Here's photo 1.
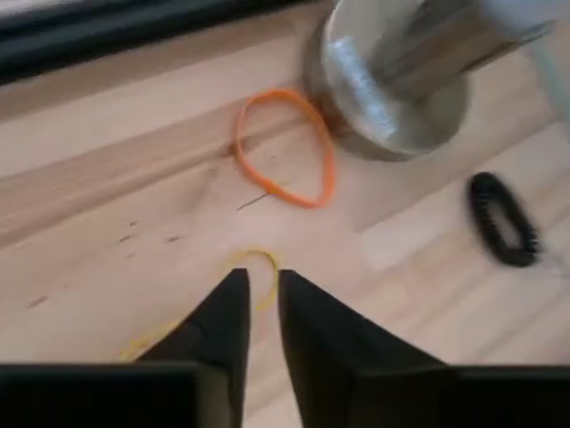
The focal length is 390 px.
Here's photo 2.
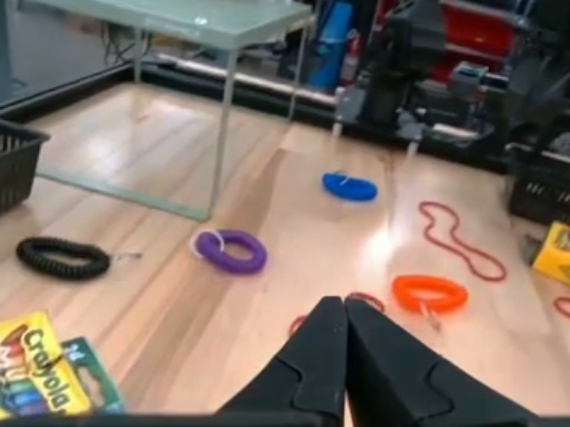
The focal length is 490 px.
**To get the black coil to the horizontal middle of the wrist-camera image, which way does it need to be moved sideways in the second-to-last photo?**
Left

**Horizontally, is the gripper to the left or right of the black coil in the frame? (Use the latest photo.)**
Right

